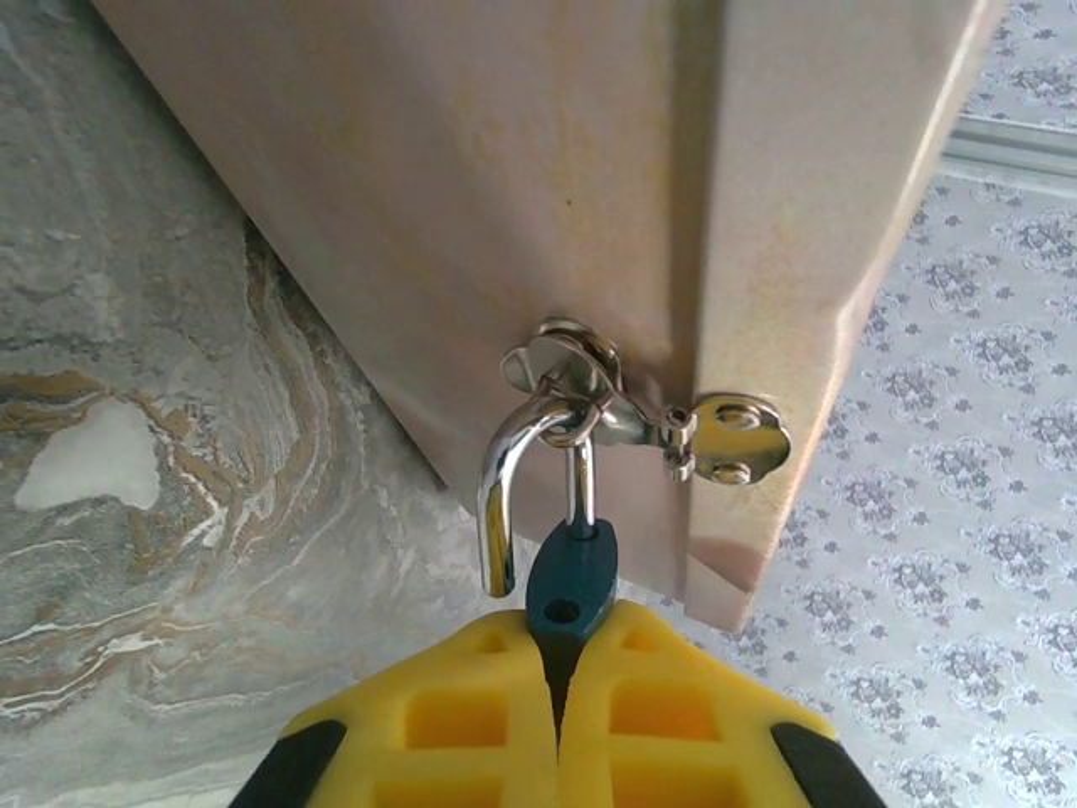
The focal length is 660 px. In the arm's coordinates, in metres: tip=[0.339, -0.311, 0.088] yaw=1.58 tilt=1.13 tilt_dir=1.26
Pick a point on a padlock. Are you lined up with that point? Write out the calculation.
Padlock: at (571, 583)
Going straight down, the gripper lands at: (204, 485)
Error right in the image ≈ 0.002 m
Error up in the image ≈ 0.016 m (as if seen from straight overhead; perspective puts the point's pixel below the landing spot)
Image right, in the arm's axes = (cos(yaw), sin(yaw)) = (cos(1.58), sin(1.58)) = (-0.009, 1.000)
Image up, in the arm's axes = (-sin(yaw), cos(yaw)) = (-1.000, -0.009)
Move = error right × image right + error up × image up = 0.002 × (-0.009, 1.000) + 0.016 × (-1.000, -0.009) = (-0.016, 0.002) m
New position = tip + move = (0.339, -0.311) + (-0.016, 0.002) = (0.323, -0.309) m
Distance to move = √((-0.016)² + 0.002²) = 0.016 m
Lined up (within 0.02 m)? 0.016 < 0.02, so yes
